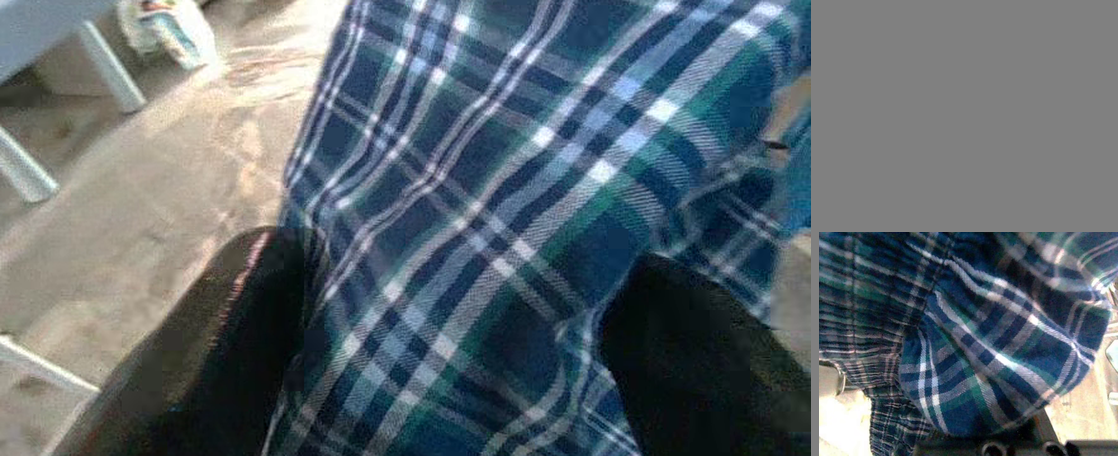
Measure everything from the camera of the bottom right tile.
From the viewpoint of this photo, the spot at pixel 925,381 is 0.067 m away.
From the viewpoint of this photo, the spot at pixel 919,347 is 0.073 m away.
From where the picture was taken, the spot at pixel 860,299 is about 0.070 m away.
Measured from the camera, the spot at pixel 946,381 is 0.063 m away.
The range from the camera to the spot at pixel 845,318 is 0.076 m.
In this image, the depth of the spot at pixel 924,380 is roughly 0.067 m.
